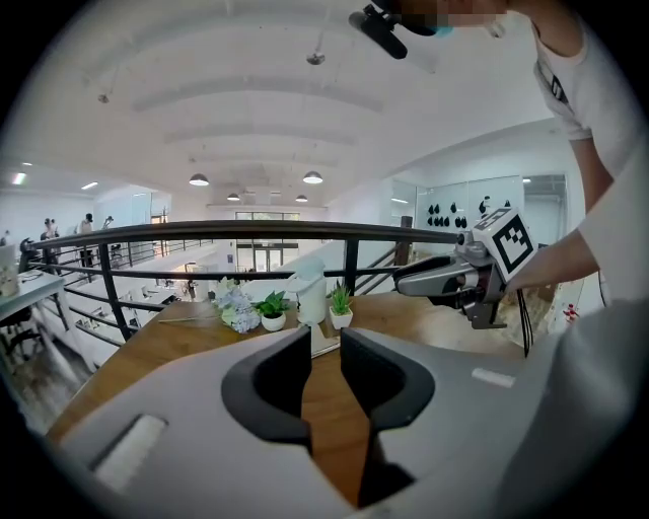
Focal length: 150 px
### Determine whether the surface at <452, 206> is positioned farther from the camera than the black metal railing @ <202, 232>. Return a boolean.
true

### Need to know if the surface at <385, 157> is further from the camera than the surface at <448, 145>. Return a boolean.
true

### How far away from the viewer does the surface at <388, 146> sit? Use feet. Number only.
8.2

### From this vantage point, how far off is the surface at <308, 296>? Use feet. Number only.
1.3

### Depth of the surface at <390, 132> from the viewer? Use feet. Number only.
7.7

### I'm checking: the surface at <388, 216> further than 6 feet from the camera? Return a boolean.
true

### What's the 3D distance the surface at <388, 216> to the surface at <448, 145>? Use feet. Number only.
6.8

